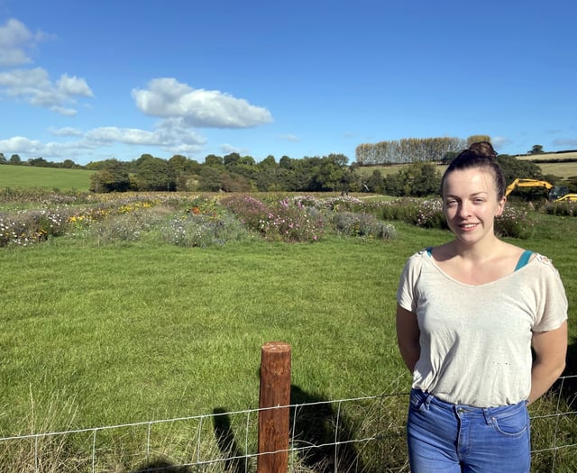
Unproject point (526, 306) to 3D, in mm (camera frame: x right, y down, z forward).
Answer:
(760, 225, 1344)

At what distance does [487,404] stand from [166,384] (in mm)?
2885

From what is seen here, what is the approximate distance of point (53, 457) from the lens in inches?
94.7

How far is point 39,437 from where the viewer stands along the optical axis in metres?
2.53

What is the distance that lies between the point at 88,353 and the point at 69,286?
2802 mm

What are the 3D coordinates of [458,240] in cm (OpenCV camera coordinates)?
(60, 1, 147)

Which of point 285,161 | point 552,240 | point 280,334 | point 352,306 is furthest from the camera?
point 285,161

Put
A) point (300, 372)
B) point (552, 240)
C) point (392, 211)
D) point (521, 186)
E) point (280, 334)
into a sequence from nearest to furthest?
point (300, 372) → point (280, 334) → point (552, 240) → point (392, 211) → point (521, 186)

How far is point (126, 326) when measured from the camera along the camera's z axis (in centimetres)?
491

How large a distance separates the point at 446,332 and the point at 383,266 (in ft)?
24.4

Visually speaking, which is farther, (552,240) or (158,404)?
(552,240)

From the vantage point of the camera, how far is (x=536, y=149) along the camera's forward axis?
205 ft

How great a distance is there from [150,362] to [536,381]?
3.43m

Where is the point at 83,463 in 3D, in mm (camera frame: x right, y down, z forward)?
(-1244, 1378, 2547)

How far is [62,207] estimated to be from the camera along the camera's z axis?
15805mm

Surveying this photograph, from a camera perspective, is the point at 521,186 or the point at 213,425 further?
the point at 521,186

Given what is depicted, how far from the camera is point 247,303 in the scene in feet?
19.4

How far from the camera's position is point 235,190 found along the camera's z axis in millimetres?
41594

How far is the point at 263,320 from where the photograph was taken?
522 centimetres

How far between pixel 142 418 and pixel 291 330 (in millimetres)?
2149

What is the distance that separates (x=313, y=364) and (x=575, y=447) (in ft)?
6.81

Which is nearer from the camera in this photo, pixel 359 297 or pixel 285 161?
pixel 359 297

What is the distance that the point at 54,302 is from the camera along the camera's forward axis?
5.72 meters
